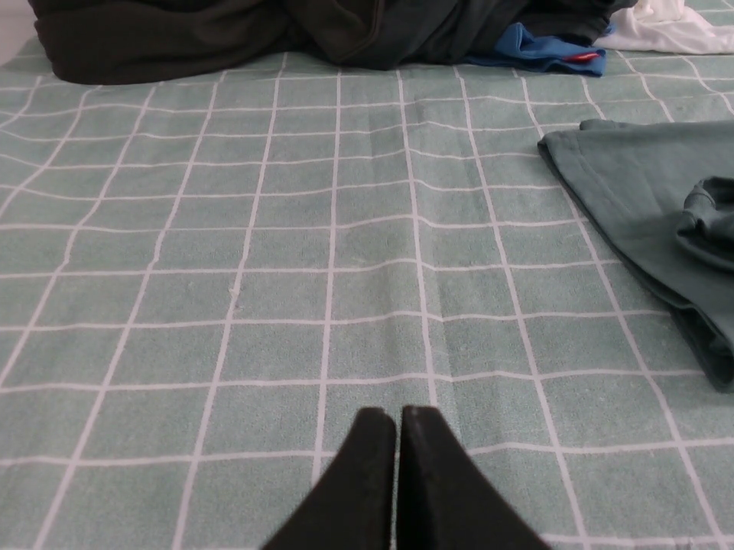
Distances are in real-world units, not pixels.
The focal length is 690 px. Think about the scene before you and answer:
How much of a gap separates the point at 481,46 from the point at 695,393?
0.367 meters

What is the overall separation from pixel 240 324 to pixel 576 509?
172 millimetres

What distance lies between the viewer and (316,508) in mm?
82

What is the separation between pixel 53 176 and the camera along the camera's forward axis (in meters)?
0.450

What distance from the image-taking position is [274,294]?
0.352 metres

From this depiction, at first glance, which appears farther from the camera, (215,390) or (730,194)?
(730,194)

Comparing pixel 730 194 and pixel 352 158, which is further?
pixel 352 158

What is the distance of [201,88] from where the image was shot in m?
0.551

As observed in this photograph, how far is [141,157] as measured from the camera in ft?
1.537

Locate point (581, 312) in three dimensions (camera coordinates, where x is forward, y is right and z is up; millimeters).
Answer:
(334, 105, -18)

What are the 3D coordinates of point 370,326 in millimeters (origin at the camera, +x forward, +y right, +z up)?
(330, 2, -25)

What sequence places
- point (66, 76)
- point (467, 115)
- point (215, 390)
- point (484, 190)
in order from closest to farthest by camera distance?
point (215, 390) → point (484, 190) → point (467, 115) → point (66, 76)

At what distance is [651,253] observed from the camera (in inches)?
13.94

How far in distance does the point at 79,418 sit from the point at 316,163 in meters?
0.230

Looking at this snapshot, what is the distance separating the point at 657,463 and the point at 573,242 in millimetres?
146

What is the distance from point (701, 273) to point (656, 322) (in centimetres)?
3.2

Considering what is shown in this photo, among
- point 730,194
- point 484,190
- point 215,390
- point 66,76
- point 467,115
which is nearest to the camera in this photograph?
point 215,390

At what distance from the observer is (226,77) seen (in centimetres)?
56.7

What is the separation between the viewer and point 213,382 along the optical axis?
30.5cm

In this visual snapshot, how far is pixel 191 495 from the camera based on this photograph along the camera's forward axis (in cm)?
26.0

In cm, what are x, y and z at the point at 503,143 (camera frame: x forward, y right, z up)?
(47.2, 9.4, 9.0)

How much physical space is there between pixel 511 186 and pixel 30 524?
0.311m

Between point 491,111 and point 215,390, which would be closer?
point 215,390
